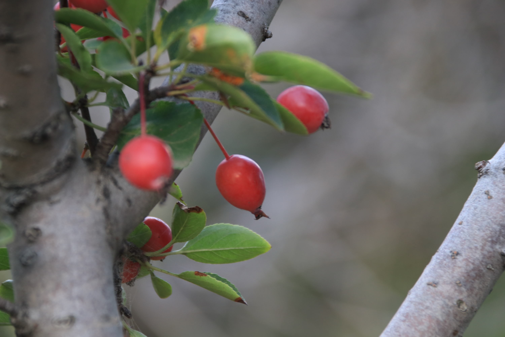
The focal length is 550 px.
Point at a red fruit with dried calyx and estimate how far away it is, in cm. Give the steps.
Location: (242, 183)
Endpoints: (226, 158), (261, 216)
Span in pixels = √((261 - 226)² + (216 - 158)²) = 68 px
Actual span ≈ 1.9 cm
Distance = focal length · actual span / span in pixels = 550 · 1.9 / 68 = 15.4 cm
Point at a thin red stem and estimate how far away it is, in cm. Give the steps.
Location: (142, 104)
Endpoints: (141, 73), (143, 136)
Span in pixels = √((143 - 141)² + (136 - 73)²) = 63 px
Actual span ≈ 1.3 cm
Distance = focal length · actual span / span in pixels = 550 · 1.3 / 63 = 11.3 cm
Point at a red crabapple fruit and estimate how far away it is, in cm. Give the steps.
Location: (305, 105)
Endpoints: (286, 89), (323, 120)
Span in pixels = √((323 - 286)² + (120 - 89)²) = 48 px
Actual span ≈ 1.2 cm
Distance = focal length · actual span / span in pixels = 550 · 1.2 / 48 = 13.8 cm
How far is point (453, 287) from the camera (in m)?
0.164
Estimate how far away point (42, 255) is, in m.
0.119
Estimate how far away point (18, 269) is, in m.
0.120
